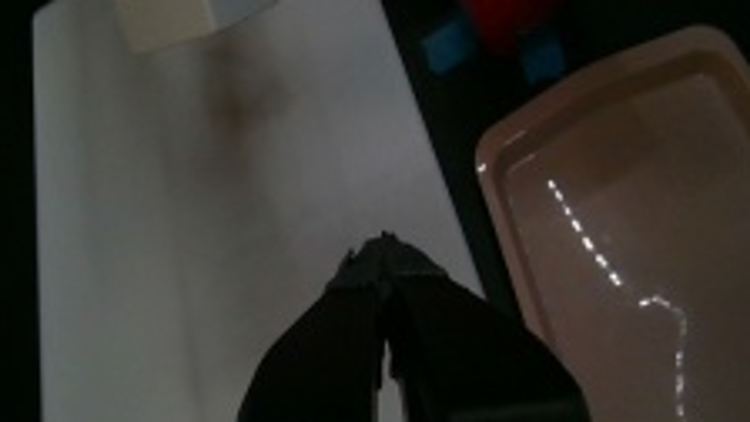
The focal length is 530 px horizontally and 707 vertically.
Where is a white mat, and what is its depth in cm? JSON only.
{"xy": [212, 276], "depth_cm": 31.3}
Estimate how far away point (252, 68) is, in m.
0.354
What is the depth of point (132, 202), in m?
0.348
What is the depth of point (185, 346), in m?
0.303
